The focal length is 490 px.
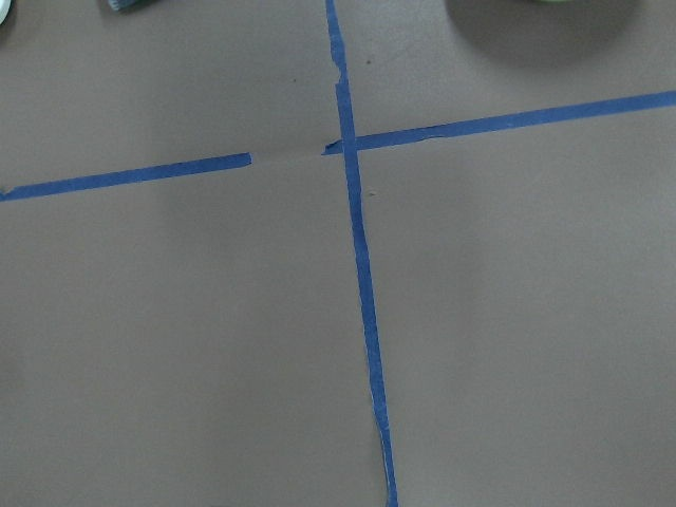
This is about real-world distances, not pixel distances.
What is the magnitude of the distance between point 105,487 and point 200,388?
10.3 cm

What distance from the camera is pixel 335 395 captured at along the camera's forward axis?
345 mm

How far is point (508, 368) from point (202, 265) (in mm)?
228

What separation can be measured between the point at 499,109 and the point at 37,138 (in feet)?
1.12

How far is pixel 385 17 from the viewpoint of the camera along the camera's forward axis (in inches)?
13.76

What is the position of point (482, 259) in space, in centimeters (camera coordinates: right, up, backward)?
(9.9, -0.5, -33.9)

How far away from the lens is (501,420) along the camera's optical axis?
0.33 metres

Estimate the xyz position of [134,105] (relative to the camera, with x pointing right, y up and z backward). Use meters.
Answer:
(-0.152, 0.109, -0.364)

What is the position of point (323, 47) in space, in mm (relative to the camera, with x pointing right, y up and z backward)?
(-11, 148, -353)

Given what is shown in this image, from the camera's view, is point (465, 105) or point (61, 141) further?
point (61, 141)

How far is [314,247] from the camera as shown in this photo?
1.145 ft

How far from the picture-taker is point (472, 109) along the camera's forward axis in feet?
1.12

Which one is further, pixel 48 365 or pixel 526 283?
pixel 48 365

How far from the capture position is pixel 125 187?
36.2 cm

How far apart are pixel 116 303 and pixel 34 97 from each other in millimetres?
170

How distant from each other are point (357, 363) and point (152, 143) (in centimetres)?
22.0

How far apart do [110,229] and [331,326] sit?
17.9 centimetres

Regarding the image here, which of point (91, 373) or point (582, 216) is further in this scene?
point (91, 373)

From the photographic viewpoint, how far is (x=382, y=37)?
349 millimetres

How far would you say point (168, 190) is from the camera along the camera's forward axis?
35.9cm

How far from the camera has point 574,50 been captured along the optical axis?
0.34 m
